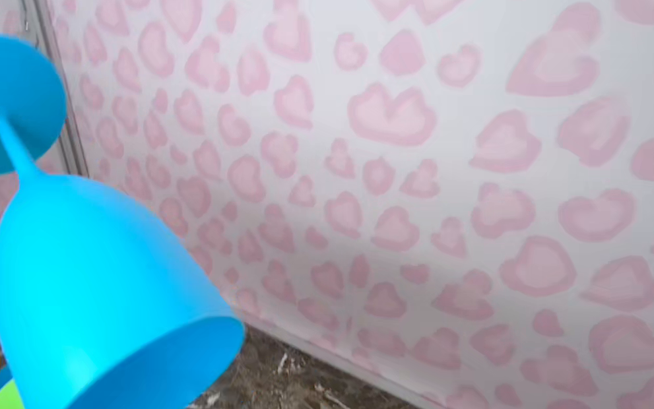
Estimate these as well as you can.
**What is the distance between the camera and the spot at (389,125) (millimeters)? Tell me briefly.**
Roughly 568 mm from the viewpoint.

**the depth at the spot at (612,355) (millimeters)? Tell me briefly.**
565 mm or so.

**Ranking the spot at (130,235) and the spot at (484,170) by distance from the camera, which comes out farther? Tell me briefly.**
That's the spot at (484,170).

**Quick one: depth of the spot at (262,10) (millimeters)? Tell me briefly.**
That's 576 mm.

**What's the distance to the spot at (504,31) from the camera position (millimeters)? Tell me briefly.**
Maybe 495 mm.

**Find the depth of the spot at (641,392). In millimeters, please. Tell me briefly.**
Roughly 569 mm.

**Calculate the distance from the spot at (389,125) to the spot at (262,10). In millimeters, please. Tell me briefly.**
The distance is about 201 mm.

